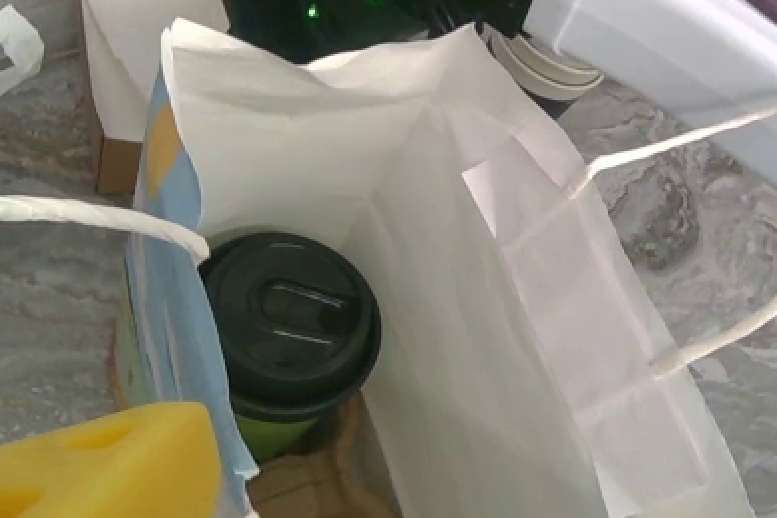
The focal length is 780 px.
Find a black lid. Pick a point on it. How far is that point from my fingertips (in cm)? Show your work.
Where the fingertips would meet: at (516, 446), depth ≈ 9.3 cm
Black lid: at (293, 309), depth ≈ 33.5 cm
Ahead = object depth - fingertip depth = 33.5 - 9.3 = 24.2 cm
Right of the fingertips ≈ -9.2 cm
Down from the fingertips ≈ 3.2 cm
Straight-line distance = √(ahead² + right² + down²) = √(24.2² + (-9.2)² + 3.2²) = 26.1 cm
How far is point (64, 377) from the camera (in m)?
0.403
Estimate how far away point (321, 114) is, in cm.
29.9
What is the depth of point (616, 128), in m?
0.705
